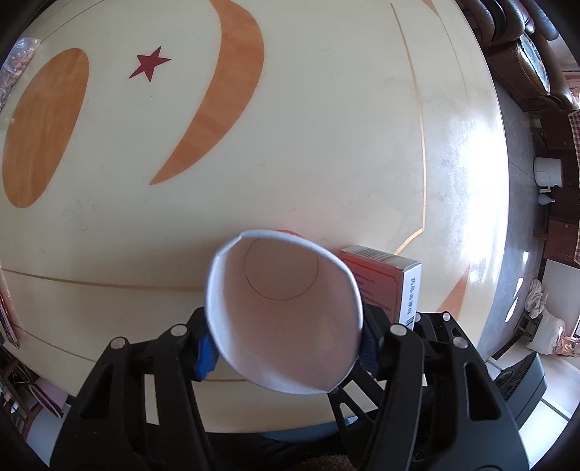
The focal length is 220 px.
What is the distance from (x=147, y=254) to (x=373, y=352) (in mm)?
161

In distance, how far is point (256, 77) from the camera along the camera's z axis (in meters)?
0.14

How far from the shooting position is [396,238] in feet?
0.59

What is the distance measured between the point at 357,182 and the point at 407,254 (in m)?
0.08

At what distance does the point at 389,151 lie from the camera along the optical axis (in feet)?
0.54

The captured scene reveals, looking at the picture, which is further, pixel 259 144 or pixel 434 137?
pixel 434 137

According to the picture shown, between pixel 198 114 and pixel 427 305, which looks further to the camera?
pixel 427 305

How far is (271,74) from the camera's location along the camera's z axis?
5.48 inches

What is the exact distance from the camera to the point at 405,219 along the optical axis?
0.18 m

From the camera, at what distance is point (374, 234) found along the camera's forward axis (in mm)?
174

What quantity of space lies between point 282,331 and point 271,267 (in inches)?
2.08

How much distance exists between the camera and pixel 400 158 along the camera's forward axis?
16.8cm

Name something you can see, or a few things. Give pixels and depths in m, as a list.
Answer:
- red paper cup (286, 312): 0.141 m
- round cream table (326, 145): 0.156 m

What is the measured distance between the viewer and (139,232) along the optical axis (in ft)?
0.46

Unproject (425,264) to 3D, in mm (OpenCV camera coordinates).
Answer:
(134, 31, 191)

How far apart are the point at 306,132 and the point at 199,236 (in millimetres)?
108

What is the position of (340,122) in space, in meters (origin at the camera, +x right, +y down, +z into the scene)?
(0.039, -0.085, 0.155)

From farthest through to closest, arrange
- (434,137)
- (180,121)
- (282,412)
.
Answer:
(282,412) → (434,137) → (180,121)
